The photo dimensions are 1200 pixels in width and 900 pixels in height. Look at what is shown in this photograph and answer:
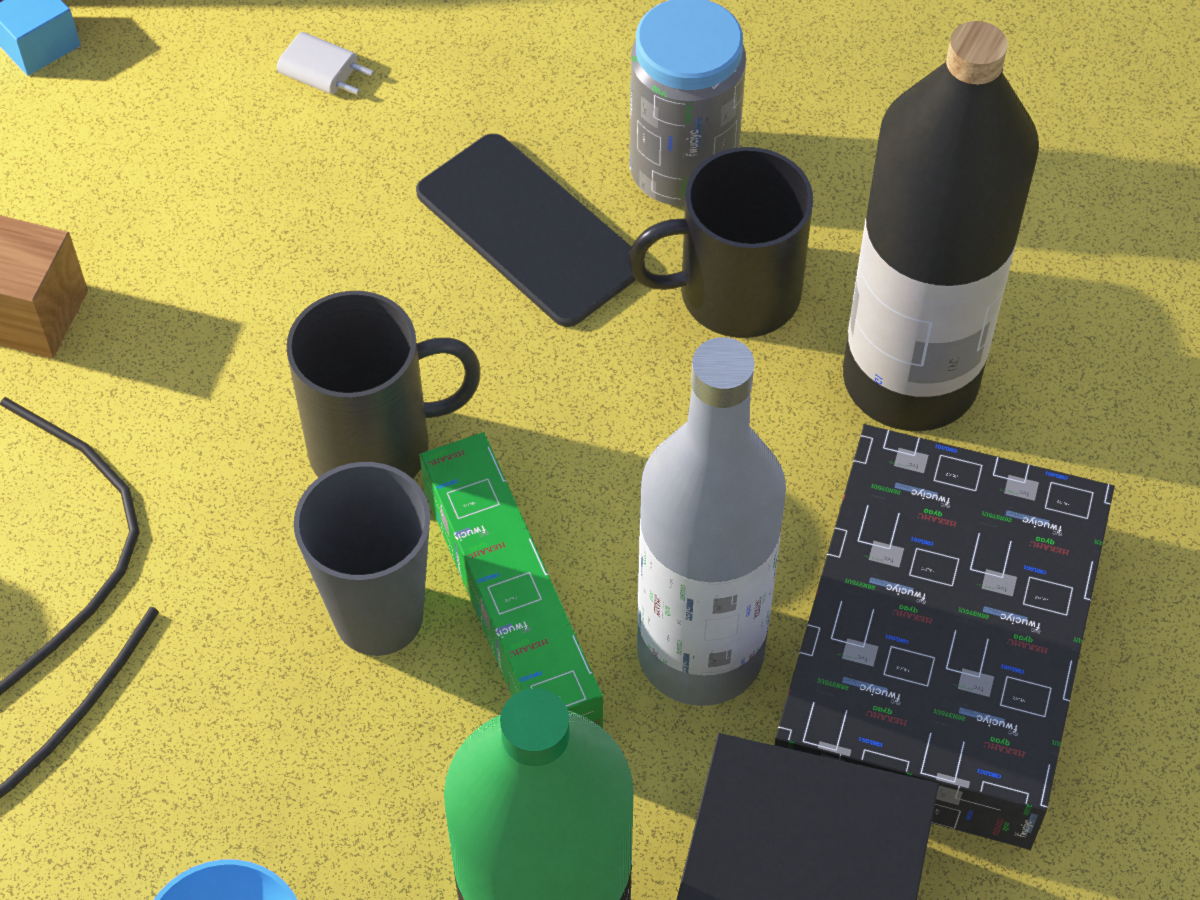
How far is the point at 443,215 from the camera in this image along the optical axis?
1.53m

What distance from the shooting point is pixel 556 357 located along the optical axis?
1479 millimetres

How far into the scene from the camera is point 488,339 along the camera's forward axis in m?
1.49

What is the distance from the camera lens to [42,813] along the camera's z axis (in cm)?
131.3

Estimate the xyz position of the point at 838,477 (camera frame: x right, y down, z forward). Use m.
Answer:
(0.148, 0.017, 1.431)

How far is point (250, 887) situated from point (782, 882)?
29.9cm

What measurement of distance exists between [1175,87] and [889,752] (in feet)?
1.91

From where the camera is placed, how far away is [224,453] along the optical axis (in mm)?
1441

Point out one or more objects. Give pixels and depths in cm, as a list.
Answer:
- bottle (939, 237): 128.1 cm

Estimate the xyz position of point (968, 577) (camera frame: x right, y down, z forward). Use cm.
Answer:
(21.2, 7.3, 132.9)

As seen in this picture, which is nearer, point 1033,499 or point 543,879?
point 543,879

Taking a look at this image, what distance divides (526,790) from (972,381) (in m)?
0.52

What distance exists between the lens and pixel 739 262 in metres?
1.42

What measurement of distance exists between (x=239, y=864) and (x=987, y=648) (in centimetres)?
43.5

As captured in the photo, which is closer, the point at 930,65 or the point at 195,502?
the point at 195,502

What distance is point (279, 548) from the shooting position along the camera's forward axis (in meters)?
1.41

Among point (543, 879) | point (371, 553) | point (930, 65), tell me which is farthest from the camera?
point (930, 65)

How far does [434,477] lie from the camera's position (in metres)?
1.38
